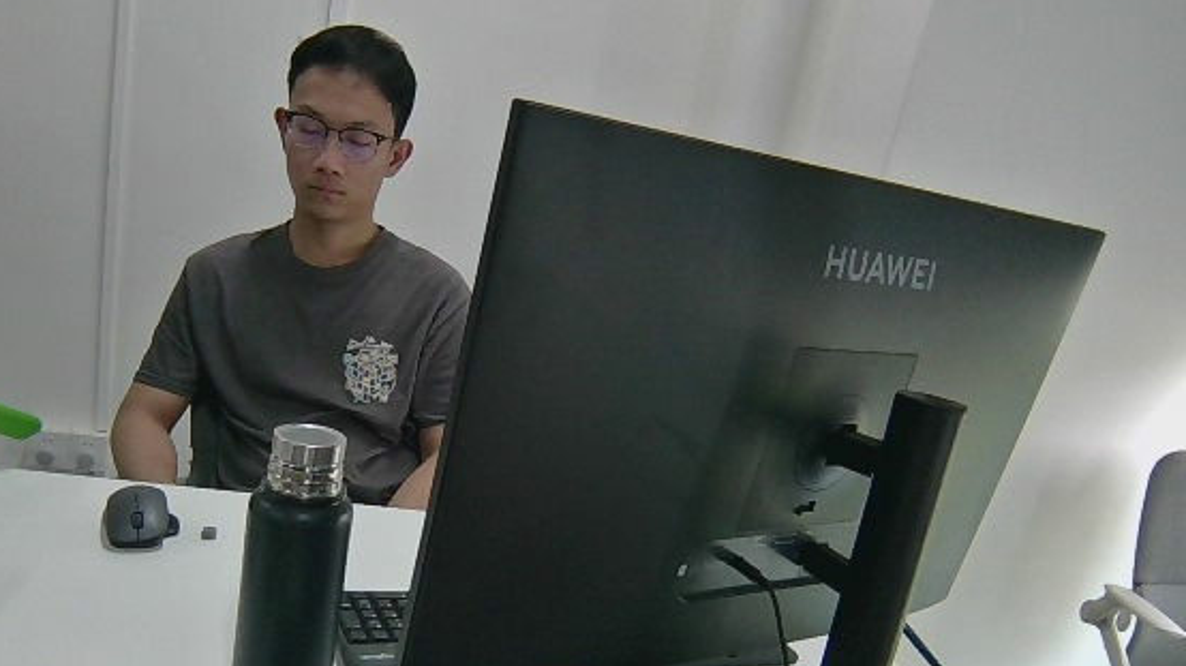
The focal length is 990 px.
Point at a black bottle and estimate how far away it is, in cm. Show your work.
Location: (298, 506)
Opposite edges: (243, 579), (341, 588)
Size in the image = sqrt((341 - 243)^2 + (588 - 579)^2) = 98 px
Actual size ≈ 6.6 cm
Depth = focal length * actual size / size in the image = 990 * 6.6 / 98 = 66.7 cm
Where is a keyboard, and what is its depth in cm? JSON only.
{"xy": [369, 613], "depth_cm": 88.0}
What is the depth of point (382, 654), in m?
0.811
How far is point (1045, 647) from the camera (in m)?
2.116
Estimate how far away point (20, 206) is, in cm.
210.7
